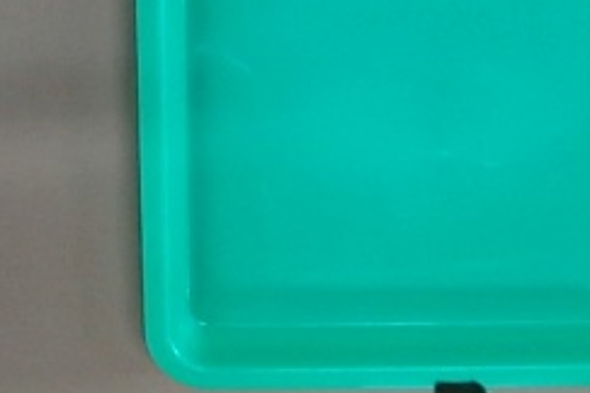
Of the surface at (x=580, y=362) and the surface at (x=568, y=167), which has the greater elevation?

the surface at (x=580, y=362)

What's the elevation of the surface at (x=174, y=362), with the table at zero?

approx. 24 millimeters

